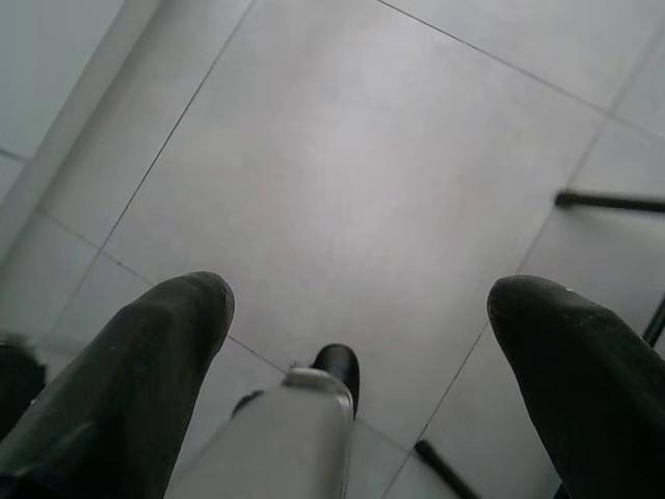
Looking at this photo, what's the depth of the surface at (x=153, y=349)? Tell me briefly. 2.6 in from the camera.
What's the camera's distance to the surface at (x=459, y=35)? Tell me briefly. It's about 23.8 in away.
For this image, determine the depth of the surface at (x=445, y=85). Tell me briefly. I'd estimate 23.8 in.
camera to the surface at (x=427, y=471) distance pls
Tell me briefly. Around 23.1 in.
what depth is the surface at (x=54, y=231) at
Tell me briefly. The camera is 25.8 in from the surface at (x=54, y=231).
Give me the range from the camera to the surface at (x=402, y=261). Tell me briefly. I'd say 23.7 in.
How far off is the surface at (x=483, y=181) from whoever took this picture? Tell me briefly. Approximately 23.5 in.
